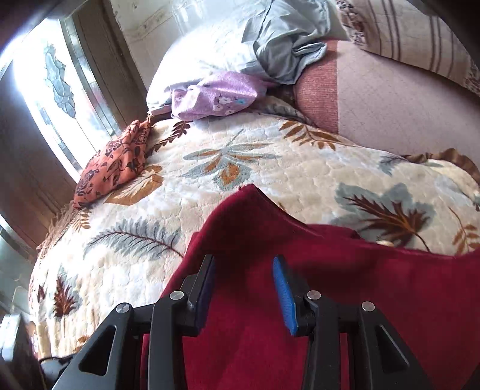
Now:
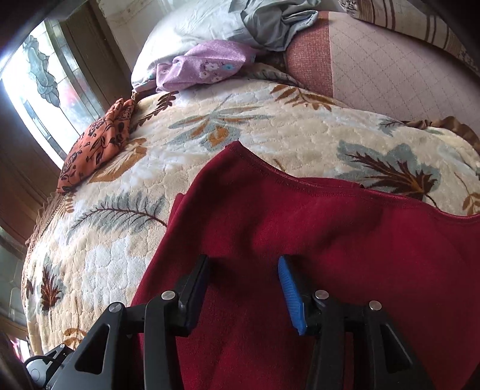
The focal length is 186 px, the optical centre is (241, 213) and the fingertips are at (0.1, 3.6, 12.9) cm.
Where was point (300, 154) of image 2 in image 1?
[302, 197]
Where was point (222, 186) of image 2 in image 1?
[233, 226]
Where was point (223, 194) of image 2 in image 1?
[233, 235]
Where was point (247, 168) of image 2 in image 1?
[257, 211]
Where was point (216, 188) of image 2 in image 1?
[227, 228]
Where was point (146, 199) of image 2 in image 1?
[164, 230]
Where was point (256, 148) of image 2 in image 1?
[263, 190]
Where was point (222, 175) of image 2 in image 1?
[234, 216]
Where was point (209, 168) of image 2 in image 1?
[222, 209]
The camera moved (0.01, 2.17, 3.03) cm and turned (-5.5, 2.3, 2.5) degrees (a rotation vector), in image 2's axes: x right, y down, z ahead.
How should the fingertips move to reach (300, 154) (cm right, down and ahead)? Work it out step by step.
Same point in image 1: (302, 197)
Lens distortion: too large to triangulate
Depth ≈ 19.1 cm
Right of the camera ≈ 6.5 cm
Down from the camera ≈ -6.6 cm
From the fingertips = (right, down, depth) - fingertips = (6.5, -6.6, 19.1) - (0.1, 3.6, 12.9) = (6.4, -10.2, 6.2) cm
Between the fingers? no
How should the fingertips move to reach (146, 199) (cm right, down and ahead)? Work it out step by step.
Same point in image 1: (164, 230)
Lens distortion: too large to triangulate
Depth ≈ 20.5 cm
Right of the camera ≈ -11.5 cm
Down from the camera ≈ -1.7 cm
From the fingertips = (right, down, depth) - fingertips = (-11.5, -1.7, 20.5) - (0.1, 3.6, 12.9) = (-11.6, -5.3, 7.6) cm
Between the fingers? no
